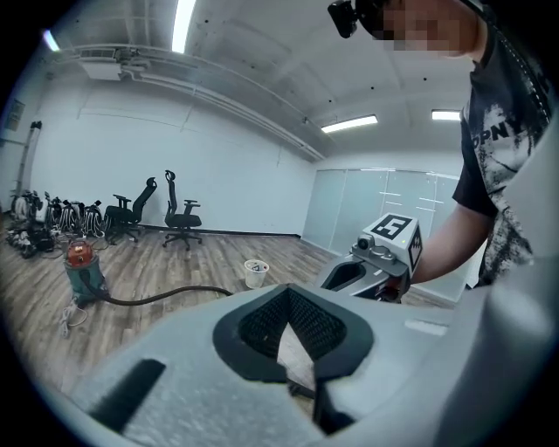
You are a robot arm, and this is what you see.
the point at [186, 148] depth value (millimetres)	2128
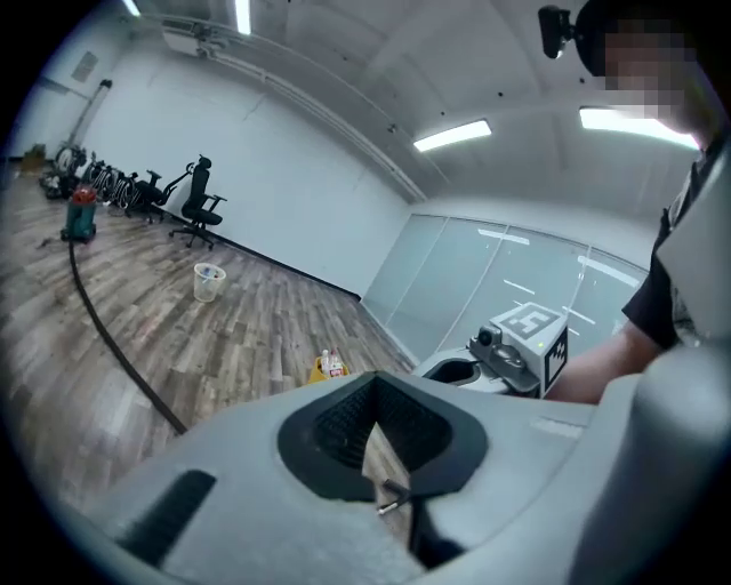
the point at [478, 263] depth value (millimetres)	2149
